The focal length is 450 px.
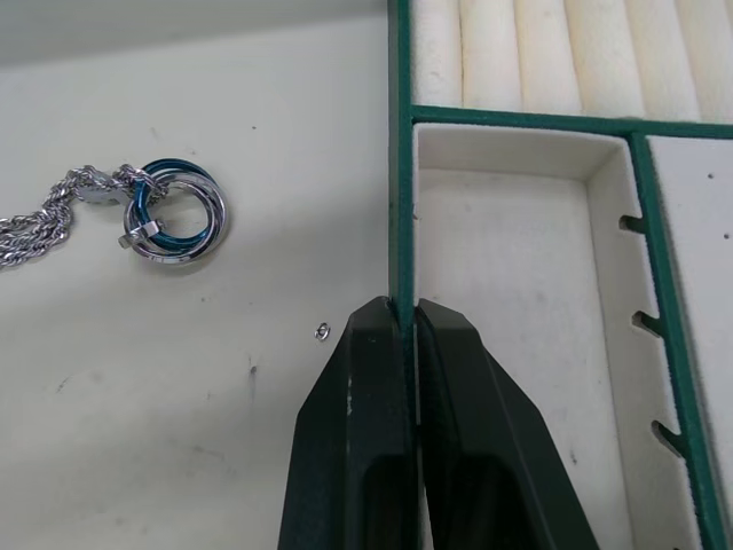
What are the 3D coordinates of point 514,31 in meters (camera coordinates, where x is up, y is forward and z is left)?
(0.066, 0.120, -0.041)

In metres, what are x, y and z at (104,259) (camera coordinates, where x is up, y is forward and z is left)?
(0.003, 0.103, 0.060)

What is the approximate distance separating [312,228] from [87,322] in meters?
0.06

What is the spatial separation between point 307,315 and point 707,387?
0.276 ft

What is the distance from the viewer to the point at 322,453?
2.44 inches

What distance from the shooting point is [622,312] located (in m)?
0.10

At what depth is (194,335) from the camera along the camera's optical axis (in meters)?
0.10

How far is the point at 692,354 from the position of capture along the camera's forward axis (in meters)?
0.09

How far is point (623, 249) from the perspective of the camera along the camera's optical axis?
0.341 feet

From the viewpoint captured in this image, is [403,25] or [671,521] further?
[403,25]

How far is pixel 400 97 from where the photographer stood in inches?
4.23

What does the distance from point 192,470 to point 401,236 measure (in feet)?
0.22

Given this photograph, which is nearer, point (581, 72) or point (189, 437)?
point (189, 437)

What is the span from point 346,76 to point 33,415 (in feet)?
0.36

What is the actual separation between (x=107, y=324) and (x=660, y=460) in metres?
0.12

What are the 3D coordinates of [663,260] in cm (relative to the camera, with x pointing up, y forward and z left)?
(0.3, 9.6, -6.5)

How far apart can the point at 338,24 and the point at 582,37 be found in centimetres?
6.8

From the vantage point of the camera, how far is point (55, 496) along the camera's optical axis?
0.289ft

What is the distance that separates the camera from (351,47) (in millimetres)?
126

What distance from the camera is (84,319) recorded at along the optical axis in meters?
0.10
